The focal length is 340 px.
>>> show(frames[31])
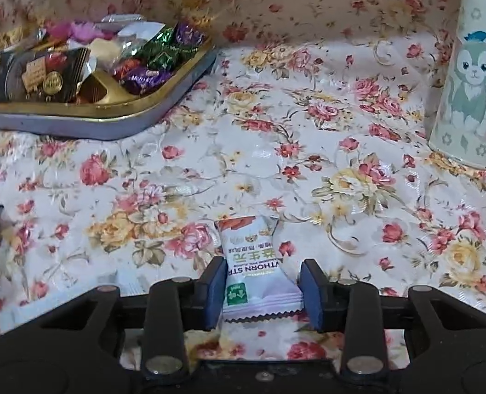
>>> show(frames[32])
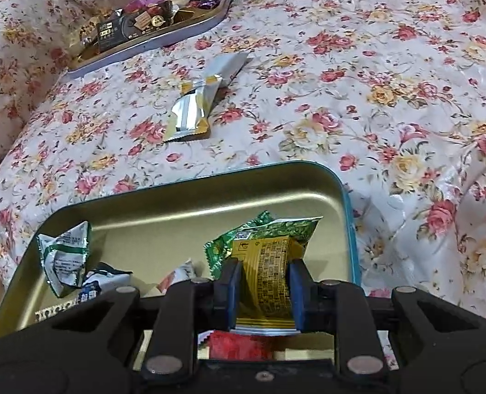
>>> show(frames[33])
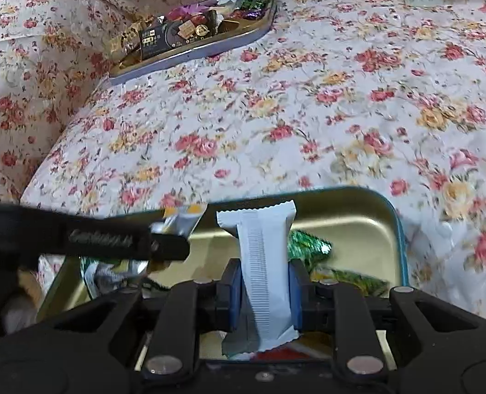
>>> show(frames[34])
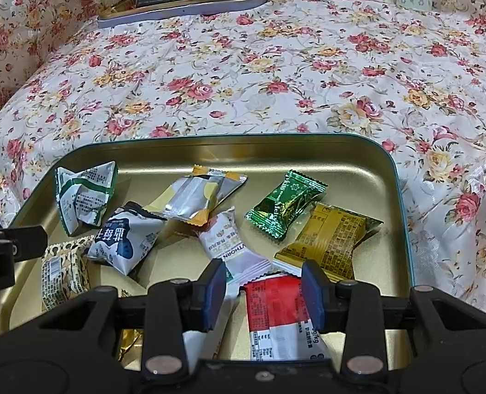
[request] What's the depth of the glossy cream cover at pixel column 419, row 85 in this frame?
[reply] roughly 32 centimeters
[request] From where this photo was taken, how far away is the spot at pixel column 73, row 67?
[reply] roughly 43 centimeters
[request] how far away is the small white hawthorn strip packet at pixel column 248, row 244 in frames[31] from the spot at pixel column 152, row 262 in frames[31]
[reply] roughly 6 centimeters
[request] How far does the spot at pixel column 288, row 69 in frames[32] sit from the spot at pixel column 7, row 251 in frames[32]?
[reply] roughly 42 centimeters
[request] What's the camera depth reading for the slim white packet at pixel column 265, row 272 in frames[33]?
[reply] roughly 13 centimeters
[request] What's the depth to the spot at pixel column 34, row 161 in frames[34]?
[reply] roughly 33 centimeters
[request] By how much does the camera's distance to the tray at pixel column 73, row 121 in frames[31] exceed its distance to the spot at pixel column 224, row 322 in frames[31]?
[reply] roughly 10 centimeters
